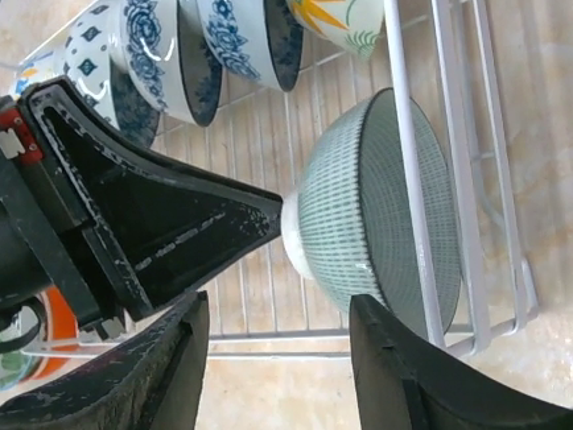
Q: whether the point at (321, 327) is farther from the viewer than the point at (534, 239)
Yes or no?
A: Yes
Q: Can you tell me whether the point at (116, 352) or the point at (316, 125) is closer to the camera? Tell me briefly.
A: The point at (116, 352) is nearer the lens.
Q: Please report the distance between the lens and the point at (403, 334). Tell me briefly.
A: Roughly 4.2 inches.
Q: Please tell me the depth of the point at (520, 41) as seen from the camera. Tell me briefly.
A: 11.6 inches, roughly.
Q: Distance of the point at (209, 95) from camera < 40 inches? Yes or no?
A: Yes
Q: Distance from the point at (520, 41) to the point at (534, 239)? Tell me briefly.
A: Looks like 4.5 inches.
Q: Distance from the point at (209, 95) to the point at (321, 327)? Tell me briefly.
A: Around 7.6 inches, point to point.
